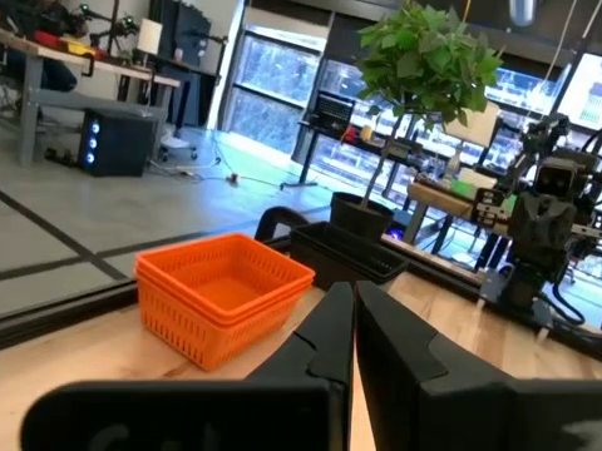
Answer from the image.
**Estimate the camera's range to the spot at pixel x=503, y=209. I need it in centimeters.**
roughly 57.2 cm

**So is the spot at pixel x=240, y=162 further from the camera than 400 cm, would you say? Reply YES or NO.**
YES

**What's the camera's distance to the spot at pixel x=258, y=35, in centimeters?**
roughly 519.0 cm

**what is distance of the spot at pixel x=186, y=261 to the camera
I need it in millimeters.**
roughly 419 mm

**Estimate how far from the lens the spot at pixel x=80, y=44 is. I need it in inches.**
roughly 122.3 in

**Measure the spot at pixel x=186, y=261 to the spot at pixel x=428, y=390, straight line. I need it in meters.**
roughly 0.389 m

